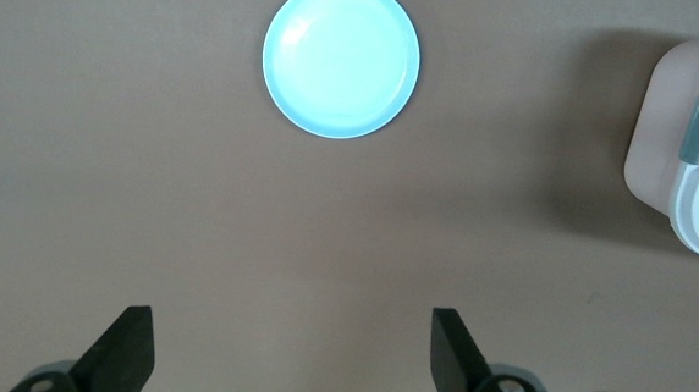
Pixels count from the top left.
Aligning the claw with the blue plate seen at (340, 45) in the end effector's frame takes 3 centimetres to the right and 16 centimetres up.
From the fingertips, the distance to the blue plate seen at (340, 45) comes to 45 centimetres.
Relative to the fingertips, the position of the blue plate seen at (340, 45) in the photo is higher.
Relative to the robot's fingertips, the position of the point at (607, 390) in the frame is lower.
